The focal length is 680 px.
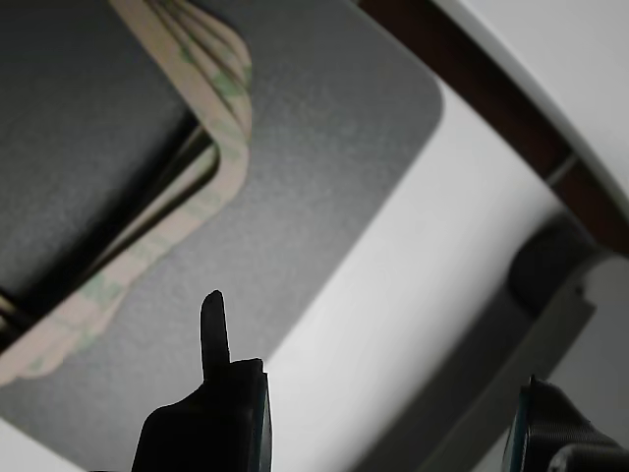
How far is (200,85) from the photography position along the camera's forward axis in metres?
0.250

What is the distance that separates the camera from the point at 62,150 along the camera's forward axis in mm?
260

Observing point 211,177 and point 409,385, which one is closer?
point 211,177

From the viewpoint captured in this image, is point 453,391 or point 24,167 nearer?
point 24,167

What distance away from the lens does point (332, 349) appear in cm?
32.1

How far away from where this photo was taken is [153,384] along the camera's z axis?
0.985ft

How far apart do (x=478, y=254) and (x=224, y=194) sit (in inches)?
5.43

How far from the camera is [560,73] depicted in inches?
12.47

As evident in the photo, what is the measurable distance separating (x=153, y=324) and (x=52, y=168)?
83 mm

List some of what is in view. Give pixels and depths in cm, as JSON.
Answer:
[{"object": "dark mat", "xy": [324, 147], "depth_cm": 29.3}]

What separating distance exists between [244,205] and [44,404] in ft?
0.443

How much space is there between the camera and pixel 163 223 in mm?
249

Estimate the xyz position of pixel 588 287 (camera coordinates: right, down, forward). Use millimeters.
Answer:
(127, 17, 305)

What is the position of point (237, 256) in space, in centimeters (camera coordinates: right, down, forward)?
(-3.8, 0.2, 29.5)

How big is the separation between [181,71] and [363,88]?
82mm

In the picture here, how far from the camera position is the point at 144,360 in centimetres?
29.6

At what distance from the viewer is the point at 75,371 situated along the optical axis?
0.288m
